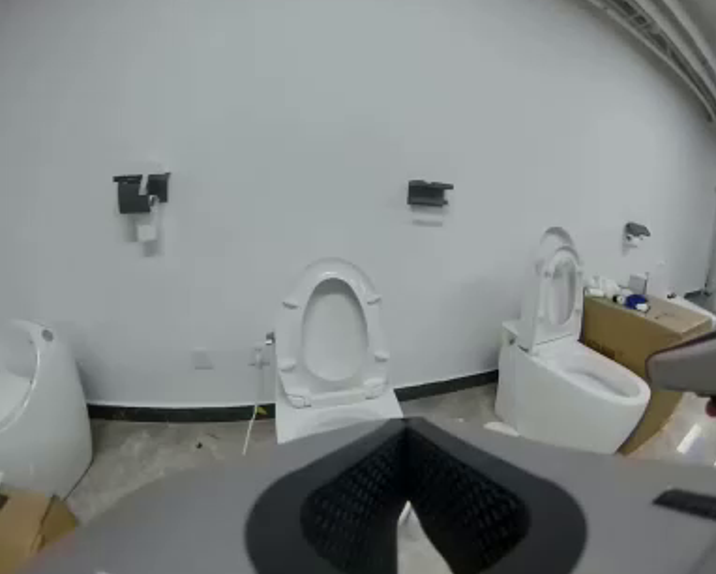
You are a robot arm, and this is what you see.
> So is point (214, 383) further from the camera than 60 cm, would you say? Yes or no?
Yes
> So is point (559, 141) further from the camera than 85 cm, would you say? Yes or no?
Yes
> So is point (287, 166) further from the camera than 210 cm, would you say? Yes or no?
No
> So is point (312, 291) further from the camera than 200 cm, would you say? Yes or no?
No
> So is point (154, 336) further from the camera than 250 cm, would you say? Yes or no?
No
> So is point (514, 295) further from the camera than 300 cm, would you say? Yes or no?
No
